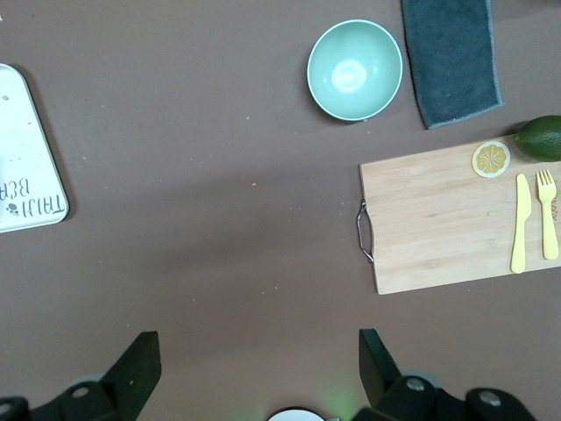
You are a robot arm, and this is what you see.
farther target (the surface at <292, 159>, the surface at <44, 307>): surface at <44, 307>
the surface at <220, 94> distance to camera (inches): 21.4
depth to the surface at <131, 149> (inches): 22.4
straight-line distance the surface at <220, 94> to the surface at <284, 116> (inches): 4.3
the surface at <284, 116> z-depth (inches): 21.5
